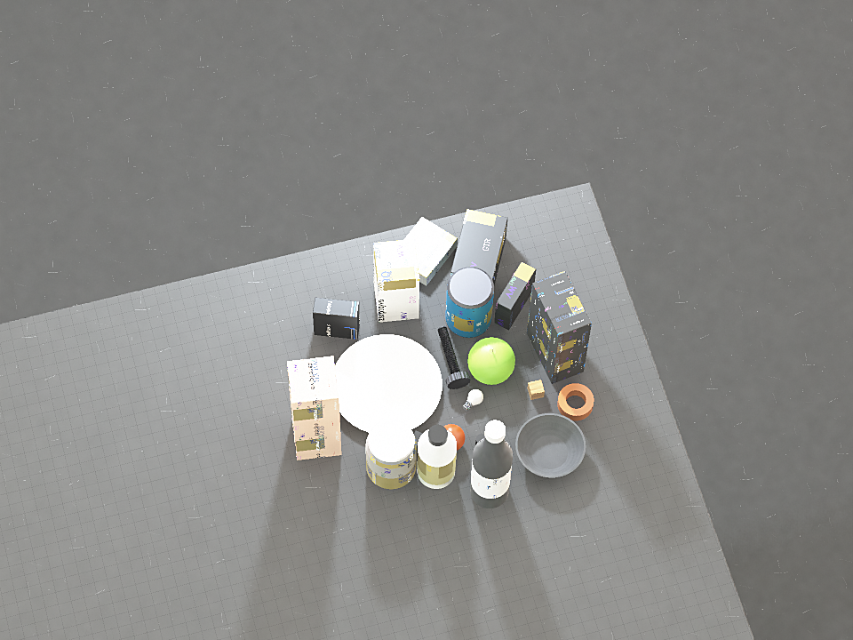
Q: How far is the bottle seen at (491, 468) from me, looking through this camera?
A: 3.52 m
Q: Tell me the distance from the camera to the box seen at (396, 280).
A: 3.67 m
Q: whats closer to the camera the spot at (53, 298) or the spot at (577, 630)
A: the spot at (577, 630)
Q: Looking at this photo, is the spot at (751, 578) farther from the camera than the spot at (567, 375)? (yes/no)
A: yes
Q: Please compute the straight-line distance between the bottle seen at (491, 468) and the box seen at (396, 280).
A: 0.35 m
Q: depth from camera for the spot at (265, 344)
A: 3.77 m
